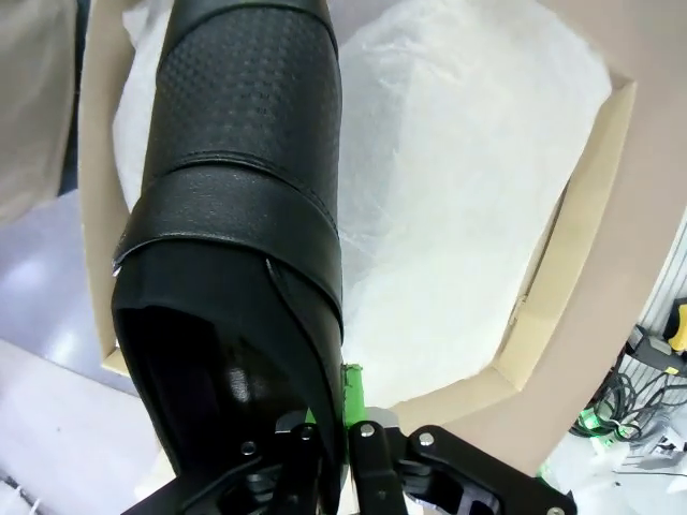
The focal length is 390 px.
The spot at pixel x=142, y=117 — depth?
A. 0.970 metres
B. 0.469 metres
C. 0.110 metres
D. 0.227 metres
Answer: D.
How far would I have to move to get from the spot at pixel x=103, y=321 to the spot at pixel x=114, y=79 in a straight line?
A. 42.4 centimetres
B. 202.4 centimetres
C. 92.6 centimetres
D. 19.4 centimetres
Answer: D.
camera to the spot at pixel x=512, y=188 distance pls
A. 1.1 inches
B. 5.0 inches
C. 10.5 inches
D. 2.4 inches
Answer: C.
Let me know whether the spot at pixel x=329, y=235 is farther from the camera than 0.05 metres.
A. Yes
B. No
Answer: A.
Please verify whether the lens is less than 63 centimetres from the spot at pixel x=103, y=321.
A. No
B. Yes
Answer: B.
